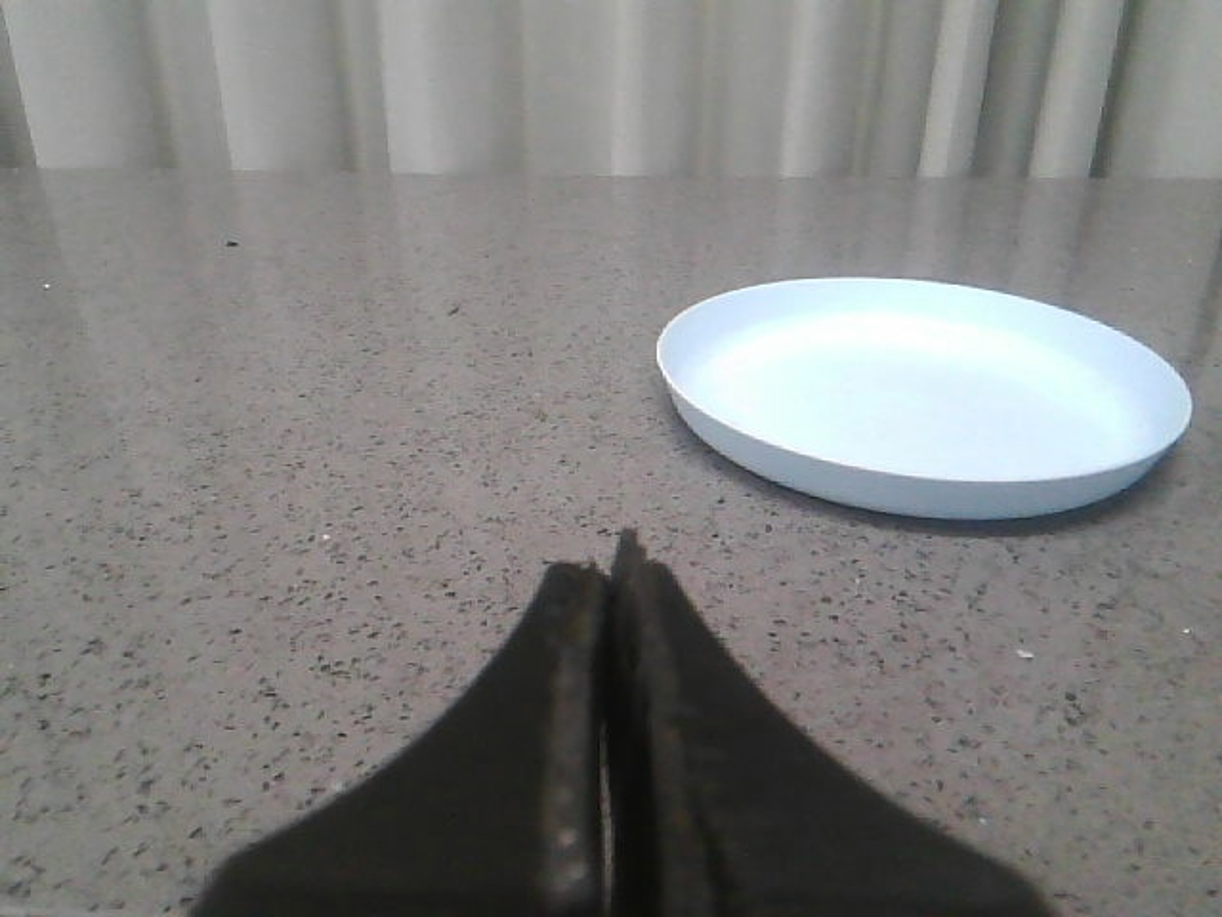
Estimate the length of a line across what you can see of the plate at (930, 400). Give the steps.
Real size: about 17.2 cm
Edge pixels: (657, 360), (1178, 435)
Size in pixels = sqrt((1178 - 657)^2 + (435 - 360)^2) = 526 px
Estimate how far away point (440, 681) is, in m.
0.22
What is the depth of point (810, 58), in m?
0.69
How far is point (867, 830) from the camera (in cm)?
6.6
